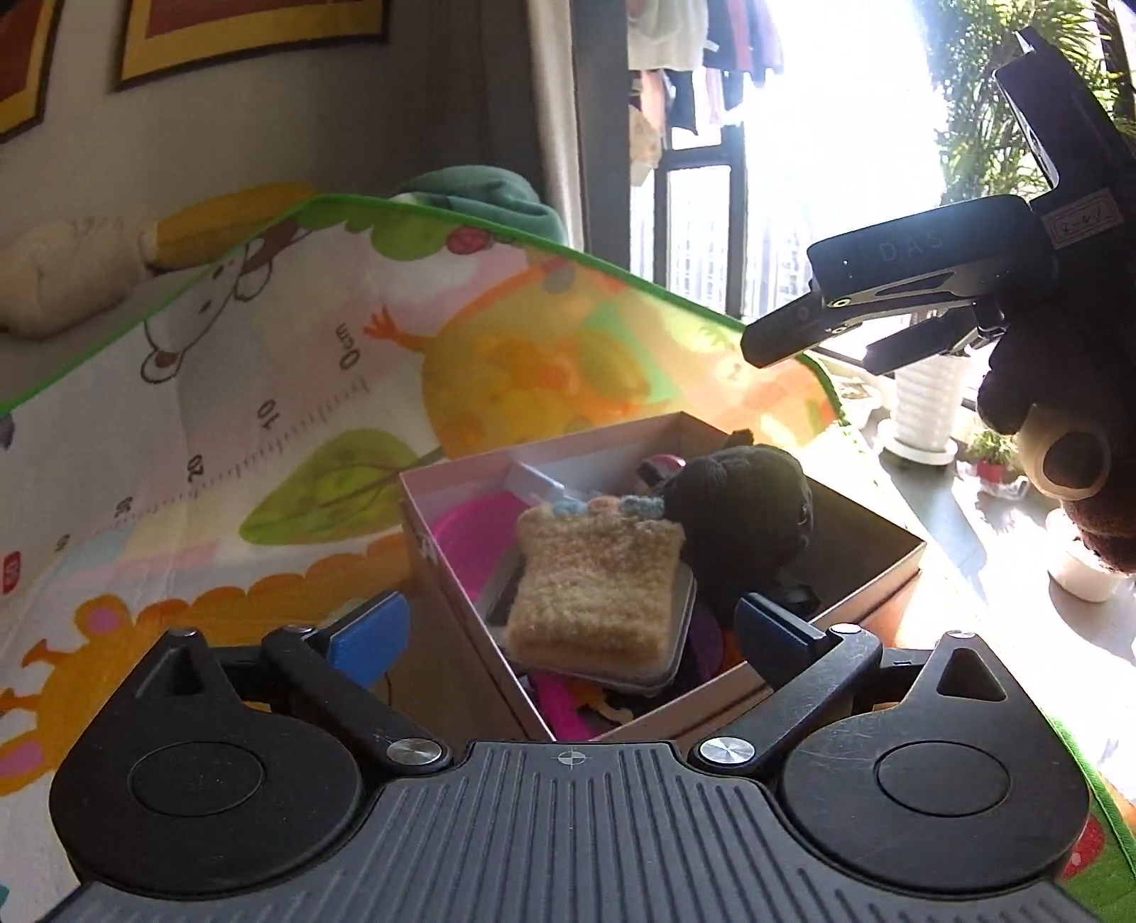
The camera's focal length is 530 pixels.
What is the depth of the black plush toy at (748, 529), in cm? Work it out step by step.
True size ≈ 6.5 cm
Opposite edges: (692, 459), (781, 570)
Size in pixels = √((781 - 692)² + (570 - 459)²) = 142 px
Depth = focal length · true size / size in pixels = 530 · 6.5 / 142 = 24.3 cm
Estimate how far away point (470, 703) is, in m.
0.223
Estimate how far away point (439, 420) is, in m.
0.444
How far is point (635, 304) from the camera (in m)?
0.470
